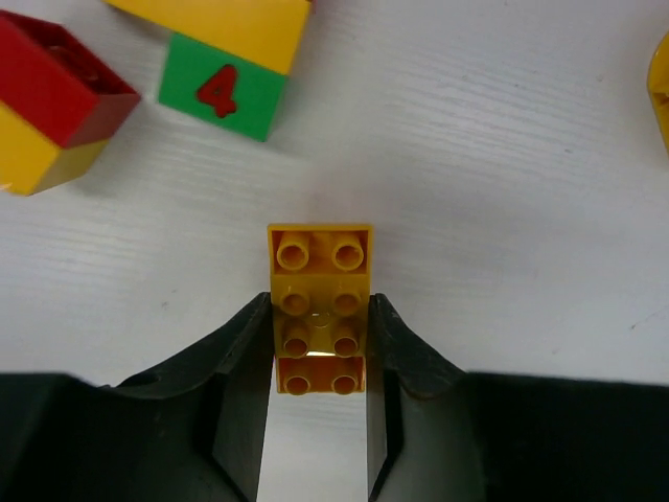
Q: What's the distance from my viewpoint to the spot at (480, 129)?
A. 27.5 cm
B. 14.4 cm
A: B.
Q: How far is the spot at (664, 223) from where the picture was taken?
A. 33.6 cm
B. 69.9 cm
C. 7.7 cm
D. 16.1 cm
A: D.
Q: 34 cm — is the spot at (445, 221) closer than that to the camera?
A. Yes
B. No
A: A.
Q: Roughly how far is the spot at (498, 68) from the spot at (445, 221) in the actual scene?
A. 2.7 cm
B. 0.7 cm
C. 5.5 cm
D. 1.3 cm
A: C.
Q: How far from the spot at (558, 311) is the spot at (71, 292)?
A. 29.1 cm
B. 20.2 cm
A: B.
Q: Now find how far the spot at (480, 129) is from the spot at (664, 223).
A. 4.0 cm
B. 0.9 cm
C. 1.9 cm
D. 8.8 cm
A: D.
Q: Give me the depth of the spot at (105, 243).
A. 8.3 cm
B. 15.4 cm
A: B.
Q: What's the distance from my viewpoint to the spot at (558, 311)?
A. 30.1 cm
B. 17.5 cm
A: B.
